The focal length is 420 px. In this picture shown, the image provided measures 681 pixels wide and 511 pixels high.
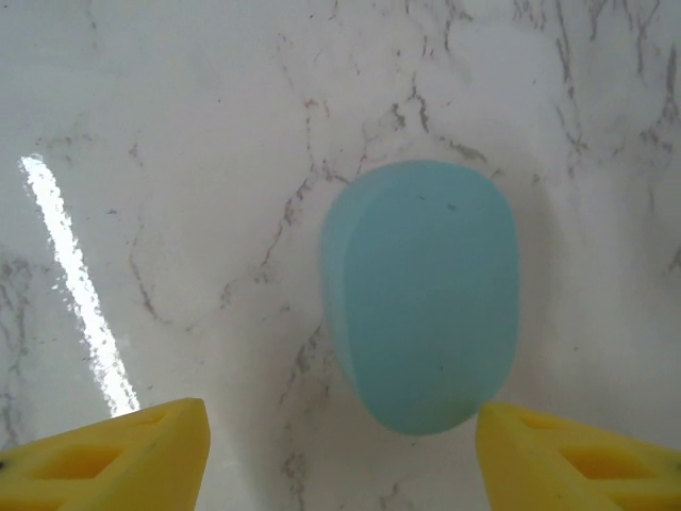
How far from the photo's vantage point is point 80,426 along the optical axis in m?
0.116

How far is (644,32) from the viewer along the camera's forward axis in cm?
11.3

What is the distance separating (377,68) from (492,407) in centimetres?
9.1

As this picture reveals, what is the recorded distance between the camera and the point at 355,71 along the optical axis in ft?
0.379

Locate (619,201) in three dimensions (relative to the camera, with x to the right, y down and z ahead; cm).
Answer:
(7.6, -1.5, 11.3)

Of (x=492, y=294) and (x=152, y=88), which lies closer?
(x=492, y=294)

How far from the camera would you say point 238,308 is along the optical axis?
0.116 metres

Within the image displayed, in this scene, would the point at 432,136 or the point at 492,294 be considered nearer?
the point at 492,294

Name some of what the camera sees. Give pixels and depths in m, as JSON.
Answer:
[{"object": "teal oval charging case", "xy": [420, 293], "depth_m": 0.081}]

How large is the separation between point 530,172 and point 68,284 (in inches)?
5.24

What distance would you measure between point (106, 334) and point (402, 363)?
0.086 metres

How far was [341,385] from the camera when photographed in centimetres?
11.5

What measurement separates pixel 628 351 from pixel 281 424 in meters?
0.097

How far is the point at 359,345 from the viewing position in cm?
7.9

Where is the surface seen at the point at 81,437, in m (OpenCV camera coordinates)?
(-0.045, 0.032, 0.072)

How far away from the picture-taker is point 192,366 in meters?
0.116

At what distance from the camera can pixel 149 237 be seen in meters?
0.116
